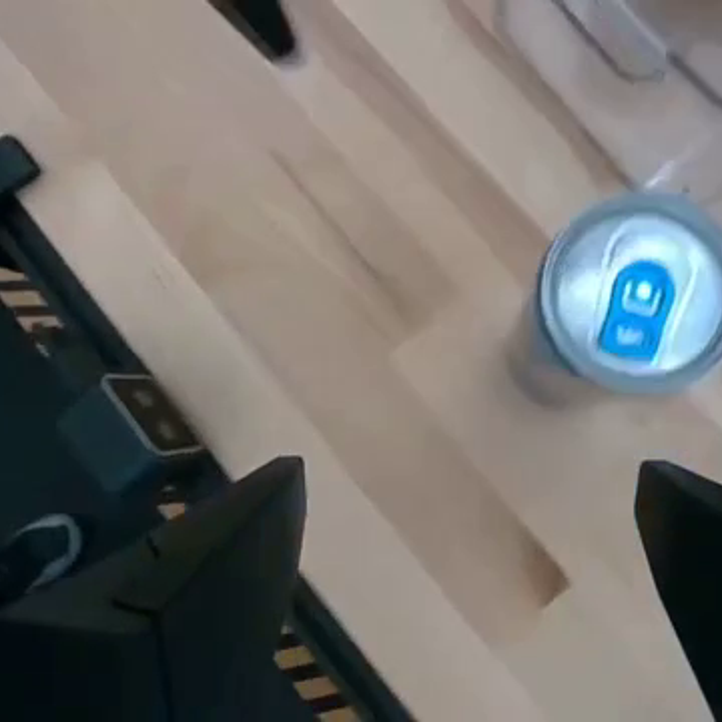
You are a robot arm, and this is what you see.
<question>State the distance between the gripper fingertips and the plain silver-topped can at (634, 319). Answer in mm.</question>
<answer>About 78 mm straight-line.</answer>
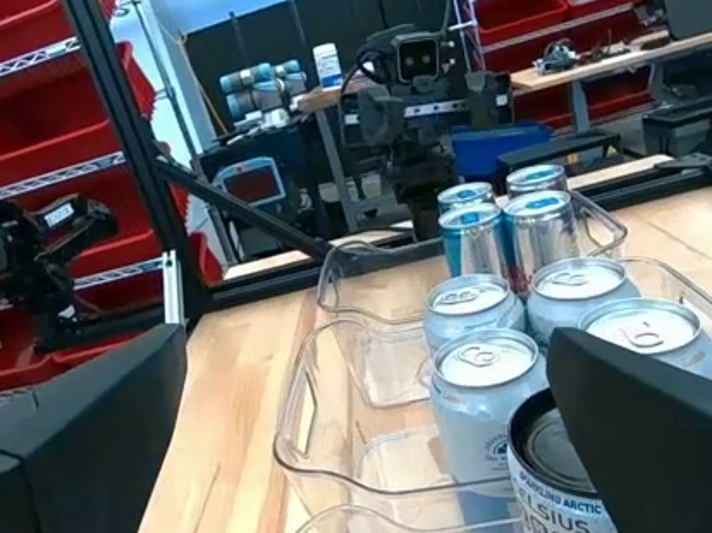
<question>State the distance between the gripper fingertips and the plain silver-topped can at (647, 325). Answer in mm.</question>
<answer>About 234 mm straight-line.</answer>
